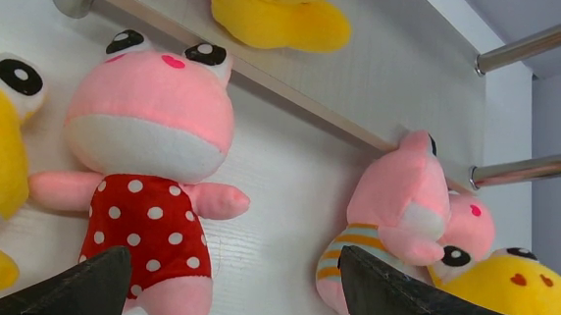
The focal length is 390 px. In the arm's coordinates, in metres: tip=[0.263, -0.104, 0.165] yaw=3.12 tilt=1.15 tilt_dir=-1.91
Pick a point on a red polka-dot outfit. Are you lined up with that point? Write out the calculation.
Red polka-dot outfit: at (143, 213)
Going straight down, the gripper lands at: (152, 259)
Offset right in the picture ~ -0.007 m
Offset up in the picture ~ 0.026 m
Picture right, in the arm's axes = (cos(yaw), sin(yaw)) = (cos(3.12), sin(3.12)) = (-1.000, 0.022)
Picture up, in the arm's axes = (-sin(yaw), cos(yaw)) = (-0.022, -1.000)
Move = offset right * picture right + offset up * picture up = -0.007 * (-1.000, 0.022) + 0.026 * (-0.022, -1.000) = (0.006, -0.026) m
Target = tip + move = (0.263, -0.104) + (0.006, -0.026) = (0.269, -0.130) m
Length of the move = sqrt(0.006**2 + (-0.026)**2) = 0.027 m
Lined up (within 0.02 m)? 0.027 >= 0.02, so no
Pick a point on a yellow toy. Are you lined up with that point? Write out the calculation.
Yellow toy: at (270, 9)
Going straight down, the gripper lands at: (152, 259)
Offset right in the picture ~ 0.051 m
Offset up in the picture ~ 0.152 m
Picture right, in the arm's axes = (cos(yaw), sin(yaw)) = (cos(3.12), sin(3.12)) = (-1.000, 0.022)
Picture up, in the arm's axes = (-sin(yaw), cos(yaw)) = (-0.022, -1.000)
Move = offset right * picture right + offset up * picture up = 0.051 * (-1.000, 0.022) + 0.152 * (-0.022, -1.000) = (-0.054, -0.151) m
Target = tip + move = (0.263, -0.104) + (-0.054, -0.151) = (0.209, -0.255) m
Length of the move = sqrt((-0.054)**2 + (-0.151)**2) = 0.160 m
Lined up (within 0.02 m)? 0.160 >= 0.02, so no
